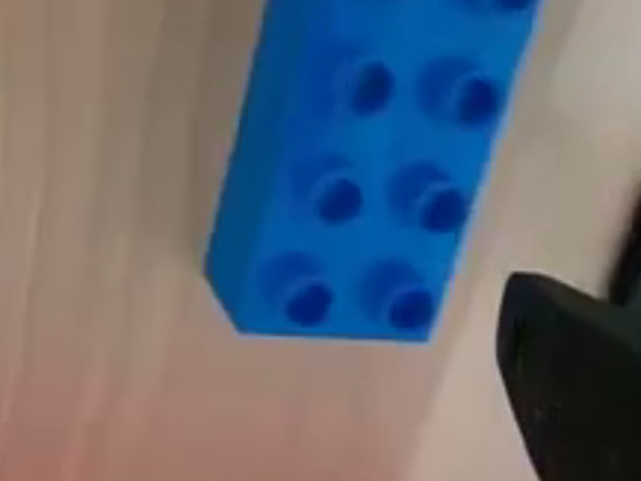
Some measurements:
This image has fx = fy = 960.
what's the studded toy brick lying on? it's lying on a pale, wood-looking surface.
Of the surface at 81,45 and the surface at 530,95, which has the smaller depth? The surface at 81,45.
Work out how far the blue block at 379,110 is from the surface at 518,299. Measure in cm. 3.3 cm.
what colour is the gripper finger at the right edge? the gripper finger is black.
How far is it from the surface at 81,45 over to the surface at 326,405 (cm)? 8.2 cm.
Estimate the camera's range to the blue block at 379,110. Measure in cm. 12.8 cm.
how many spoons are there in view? there aren't any spoons in view.
